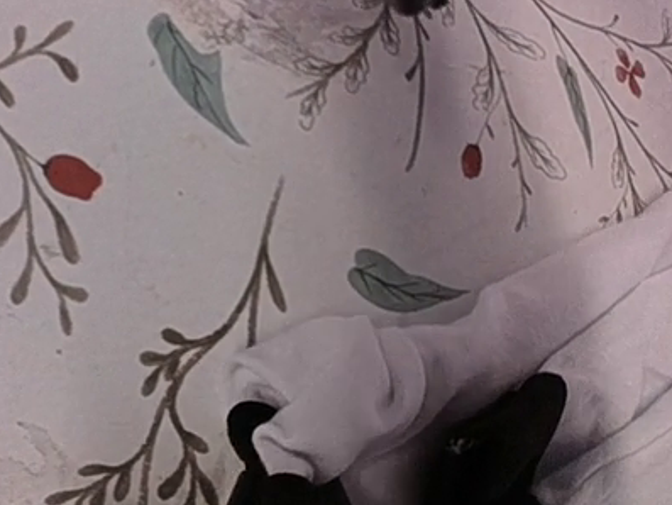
> Estimate, in the real 3D scene, the distance from the spot at pixel (273, 183) to the spot at pixel (231, 48). Use inches. Number only.
1.2
> How far is it from the spot at pixel (192, 4) over to the spot at pixel (39, 175) (inches)? Number only.
1.8
> What's the camera's distance to the spot at pixel (39, 175) (inches)? Number only.
3.8
> Find the distance between the spot at pixel (77, 353) and the camera. Use inches. Number only.
3.7
> What distance separates the spot at pixel (231, 48) from the camera (inches)? Number only.
4.3
> Determine the distance from the spot at pixel (539, 363) to the spot at pixel (77, 353). Use inches. Number only.
3.8
> Depth to the spot at pixel (539, 363), please. Use inches. Number only.
4.9
> What depth would a depth sensor at the camera report for the spot at pixel (192, 4) (inches)? Number only.
4.3
